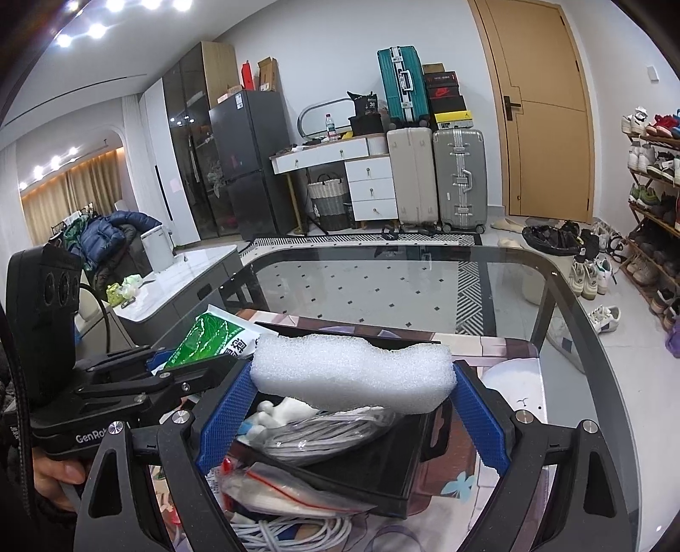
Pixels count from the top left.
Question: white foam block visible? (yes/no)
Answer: yes

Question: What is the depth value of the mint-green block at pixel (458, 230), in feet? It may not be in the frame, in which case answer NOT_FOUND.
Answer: NOT_FOUND

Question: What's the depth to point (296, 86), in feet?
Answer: 6.5 ft

